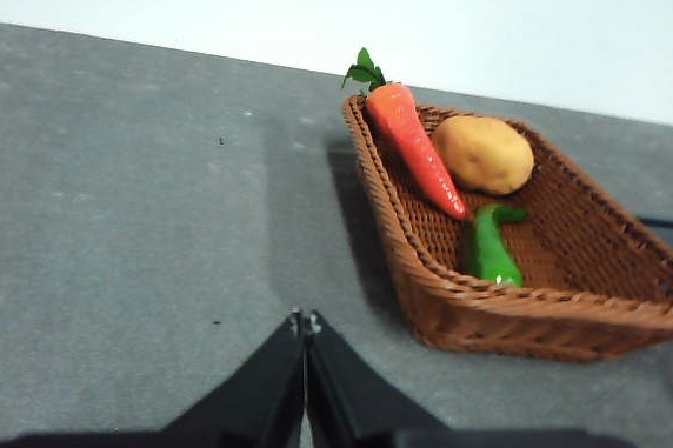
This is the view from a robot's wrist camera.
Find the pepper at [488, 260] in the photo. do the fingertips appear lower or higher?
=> The fingertips are lower in the photo.
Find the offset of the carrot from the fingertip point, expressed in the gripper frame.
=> It needs 0.075 m right, 0.002 m up and 0.350 m forward.
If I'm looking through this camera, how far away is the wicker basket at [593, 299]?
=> Close to 0.277 m.
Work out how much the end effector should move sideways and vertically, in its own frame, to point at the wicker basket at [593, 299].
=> In the gripper frame, pointing the fingers straight at the wicker basket at [593, 299] calls for a shift of 0.149 m right and 0.063 m down.
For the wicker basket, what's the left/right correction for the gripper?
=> Something like 0.149 m right.
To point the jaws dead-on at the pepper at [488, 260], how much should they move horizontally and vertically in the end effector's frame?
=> In the gripper's frame, pointing the fingers straight at the pepper at [488, 260] calls for a shift of 0.115 m right and 0.069 m down.
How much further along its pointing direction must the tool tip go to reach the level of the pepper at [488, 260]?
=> 0.190 m in the pointing direction.
